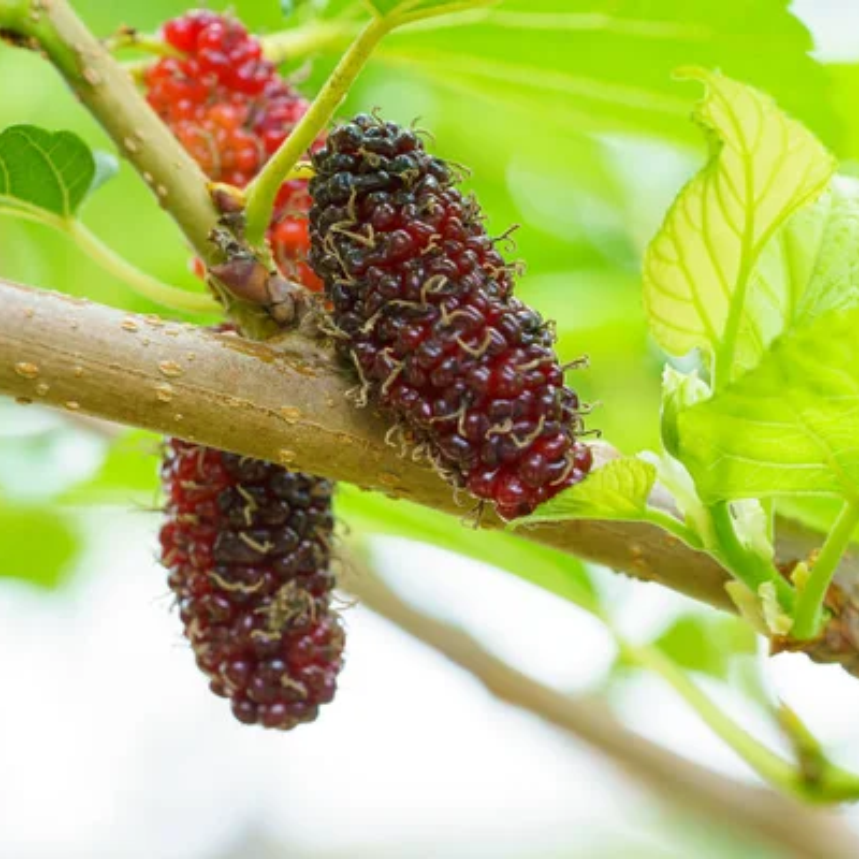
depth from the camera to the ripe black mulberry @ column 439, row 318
approx. 14.6 centimetres
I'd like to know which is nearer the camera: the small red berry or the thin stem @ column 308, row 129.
the thin stem
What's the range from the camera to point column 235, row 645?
approx. 16.4 centimetres
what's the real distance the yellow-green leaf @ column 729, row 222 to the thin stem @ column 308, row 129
approx. 2.8 centimetres
